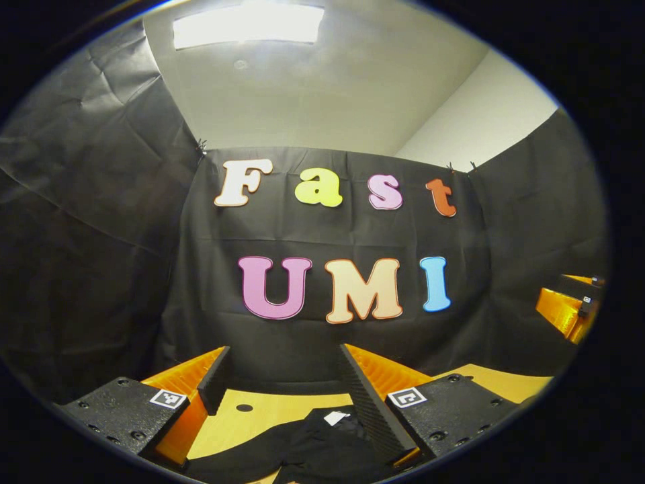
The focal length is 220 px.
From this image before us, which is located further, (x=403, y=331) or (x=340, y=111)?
(x=340, y=111)

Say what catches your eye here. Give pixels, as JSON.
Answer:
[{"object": "table", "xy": [267, 413]}]

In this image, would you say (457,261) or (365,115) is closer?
(457,261)

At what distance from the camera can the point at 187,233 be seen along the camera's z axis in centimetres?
85.9

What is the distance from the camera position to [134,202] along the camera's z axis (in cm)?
47.9

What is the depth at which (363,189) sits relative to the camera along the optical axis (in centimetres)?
103.3

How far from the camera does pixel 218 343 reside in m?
0.73

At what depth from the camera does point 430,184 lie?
1.08 meters

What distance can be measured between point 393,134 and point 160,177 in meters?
2.33

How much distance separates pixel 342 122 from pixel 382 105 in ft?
1.59

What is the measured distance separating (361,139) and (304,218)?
181.0cm

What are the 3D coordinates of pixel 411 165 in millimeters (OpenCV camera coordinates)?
(542, -506, 1110)

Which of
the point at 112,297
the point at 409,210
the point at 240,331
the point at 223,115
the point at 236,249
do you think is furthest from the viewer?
the point at 223,115

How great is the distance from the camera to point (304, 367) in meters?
0.72

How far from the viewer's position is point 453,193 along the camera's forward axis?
3.472 ft

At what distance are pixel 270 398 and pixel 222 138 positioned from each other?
2629 mm

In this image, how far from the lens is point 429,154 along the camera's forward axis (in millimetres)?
1875

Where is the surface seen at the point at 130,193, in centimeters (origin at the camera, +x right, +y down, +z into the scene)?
(-59.2, -18.3, 45.0)
